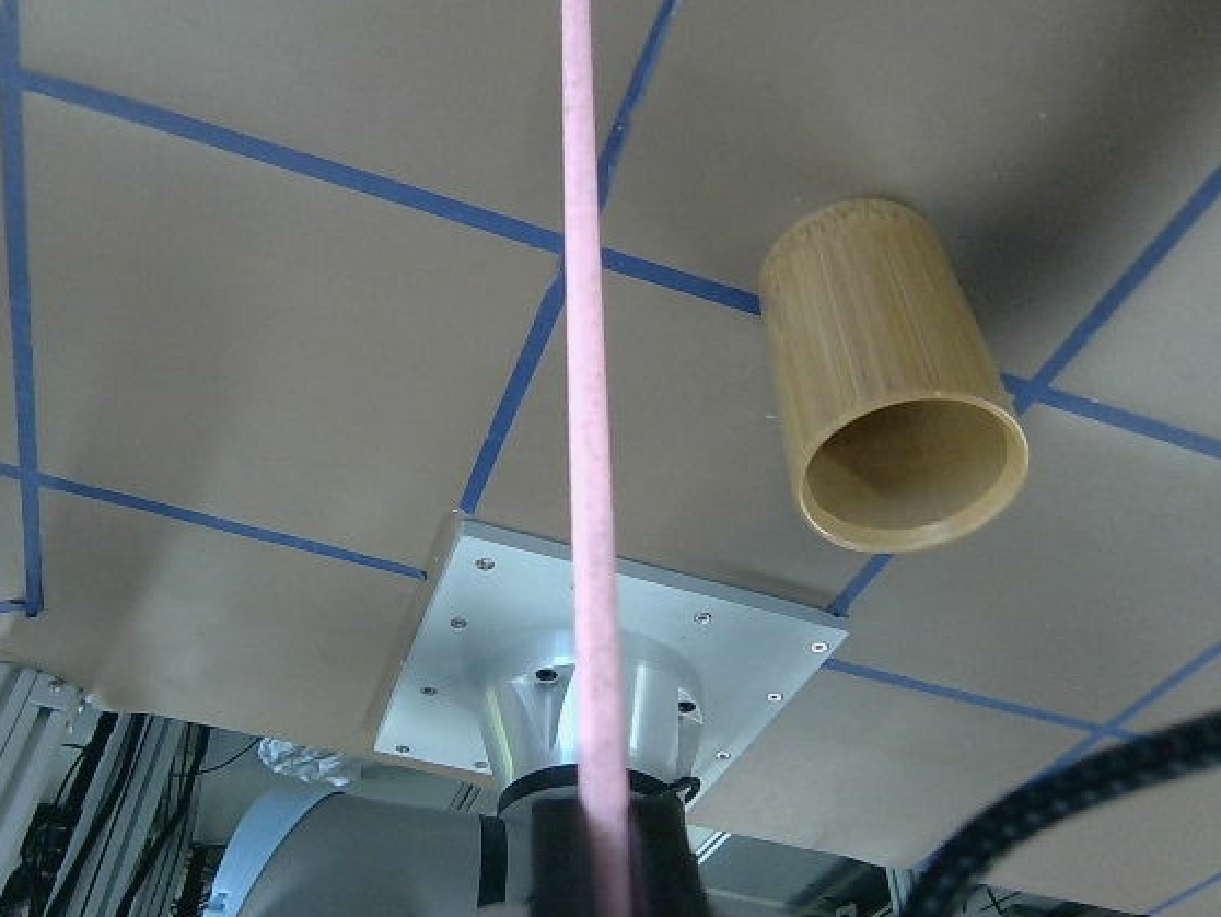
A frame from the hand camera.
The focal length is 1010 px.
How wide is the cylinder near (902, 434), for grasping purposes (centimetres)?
My estimate is 7.6 centimetres.
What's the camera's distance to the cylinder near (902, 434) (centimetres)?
Its depth is about 43.3 centimetres.
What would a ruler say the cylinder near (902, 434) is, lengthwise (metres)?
It's 0.149 metres long.
